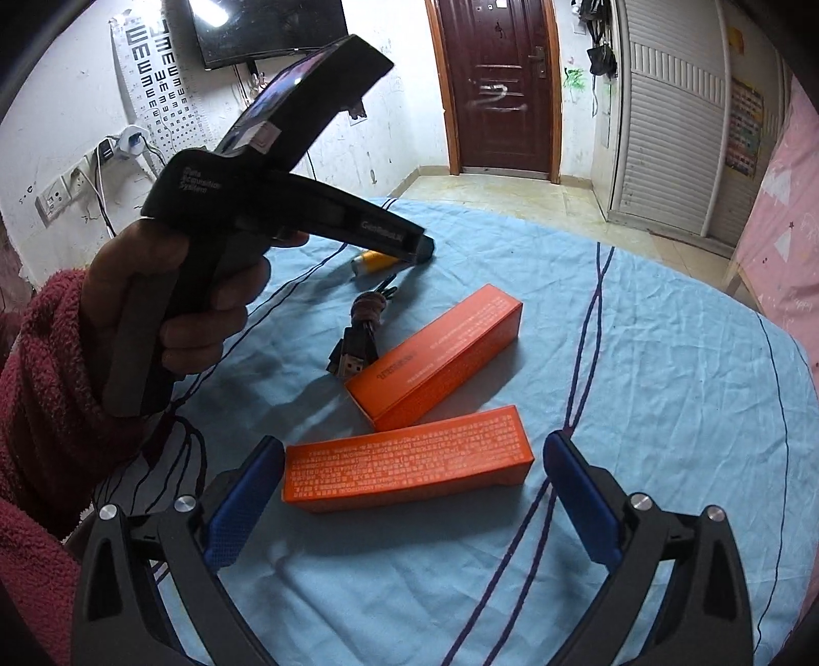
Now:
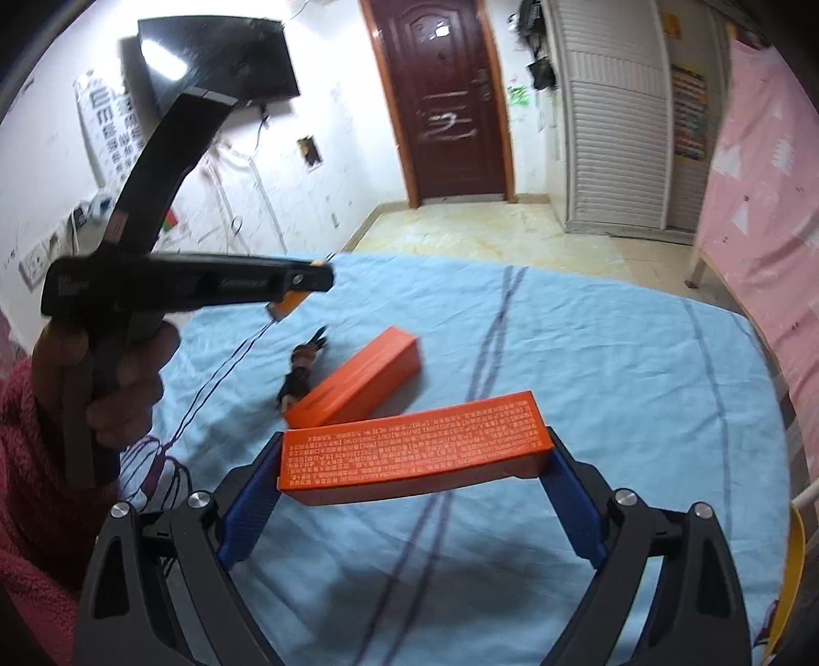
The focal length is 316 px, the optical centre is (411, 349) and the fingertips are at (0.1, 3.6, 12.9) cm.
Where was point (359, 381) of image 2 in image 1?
[454, 348]
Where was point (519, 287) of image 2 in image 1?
[611, 267]
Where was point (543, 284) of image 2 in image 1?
[634, 268]
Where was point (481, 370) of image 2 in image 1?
[582, 352]
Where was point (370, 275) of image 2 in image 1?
[443, 226]
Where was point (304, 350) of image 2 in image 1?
[371, 299]
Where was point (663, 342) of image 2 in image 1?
[743, 355]
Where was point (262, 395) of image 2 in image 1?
[307, 350]
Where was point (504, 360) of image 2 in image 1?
[604, 345]
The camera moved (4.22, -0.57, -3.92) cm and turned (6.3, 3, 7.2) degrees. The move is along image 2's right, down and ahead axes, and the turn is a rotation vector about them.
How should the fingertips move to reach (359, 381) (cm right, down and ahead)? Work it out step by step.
Same point in image 1: (454, 348)
Lens distortion: small
Without the rotation = (454, 348) rotated by (-6.3, -3, -7.2) degrees = (439, 378)
Shift in x = 439 - 359 = 80 px
Pixels from centre = 439 - 411 = 28 px
Depth = (focal length · move right - pixels from centre · move ahead) / shift = (316 · 4.22 - 28 · (-3.92)) / 80 = (1333.52 - (-109.76)) / 80 = 1443.28 / 80 = 18.0 cm
Right of the camera = (x - centre x) · depth / focal length = (359 - 411) · 18.0 / 316 = -3.0 cm
Down from the camera = (y - centre y) · depth / focal length = (381 - 349) · 18.0 / 316 = 1.8 cm
Offset = (right, down, depth) - fingertips = (-3.0, 1.8, 18.0) - (0.1, 3.6, 12.9) = (-3.1, -1.8, 5.1) cm
Between the fingers? no
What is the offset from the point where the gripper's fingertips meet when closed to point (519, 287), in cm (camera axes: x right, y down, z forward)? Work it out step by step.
Same point in image 1: (611, 267)
Lens distortion: too large to triangulate
Depth by eye ≈ 25.2 cm
Right of the camera ≈ 9.2 cm
Down from the camera ≈ -5.3 cm
Offset = (right, down, depth) - fingertips = (9.2, -5.3, 25.2) - (0.1, 3.6, 12.9) = (9.1, -8.9, 12.3) cm
Between the fingers? no
